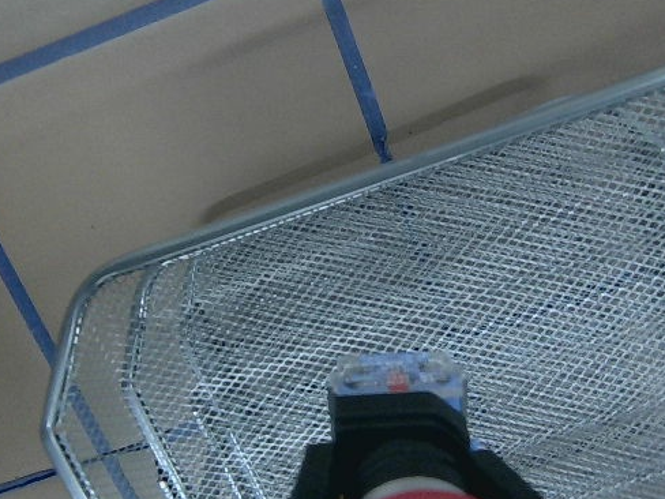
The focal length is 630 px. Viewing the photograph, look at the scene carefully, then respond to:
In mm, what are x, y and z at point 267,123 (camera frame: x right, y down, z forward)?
(-36, -71, 359)

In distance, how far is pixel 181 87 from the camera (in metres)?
0.356

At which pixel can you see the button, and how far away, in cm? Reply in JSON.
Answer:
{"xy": [398, 450], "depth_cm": 14.7}

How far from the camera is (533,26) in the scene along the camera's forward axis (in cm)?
33.8

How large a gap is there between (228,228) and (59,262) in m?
0.212

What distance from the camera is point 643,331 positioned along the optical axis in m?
0.355

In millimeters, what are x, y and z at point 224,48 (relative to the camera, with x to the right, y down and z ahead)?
(-59, -110, 350)

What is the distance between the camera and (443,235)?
1.166ft

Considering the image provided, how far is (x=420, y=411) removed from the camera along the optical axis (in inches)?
6.20

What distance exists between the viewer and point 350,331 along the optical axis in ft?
1.203

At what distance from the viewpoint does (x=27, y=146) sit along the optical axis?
1.213ft

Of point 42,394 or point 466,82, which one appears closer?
point 466,82

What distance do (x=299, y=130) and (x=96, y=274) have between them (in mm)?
170

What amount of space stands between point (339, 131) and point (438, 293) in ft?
0.354

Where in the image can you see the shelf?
(530, 266)

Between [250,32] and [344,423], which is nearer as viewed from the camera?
[344,423]

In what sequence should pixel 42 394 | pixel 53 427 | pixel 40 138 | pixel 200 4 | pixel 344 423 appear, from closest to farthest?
pixel 344 423
pixel 53 427
pixel 200 4
pixel 40 138
pixel 42 394

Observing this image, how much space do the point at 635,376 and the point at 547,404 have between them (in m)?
0.054

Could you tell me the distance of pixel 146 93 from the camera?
14.10 inches
